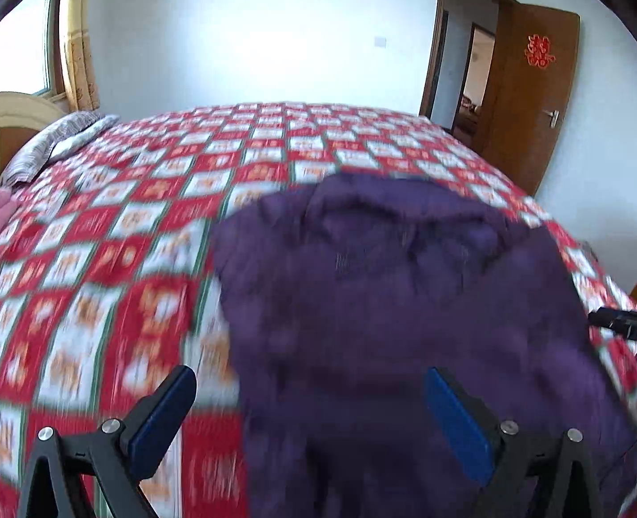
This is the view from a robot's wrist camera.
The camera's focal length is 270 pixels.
- Compute the depth of point (x=338, y=430) in camera coordinates. Answer in mm. Tell me briefly.
- Point (x=338, y=430) sits about 146 mm away.
- Give a pixel on the big bed cover, and its distance along the optical axis in mm.
- (x=138, y=230), 328 mm
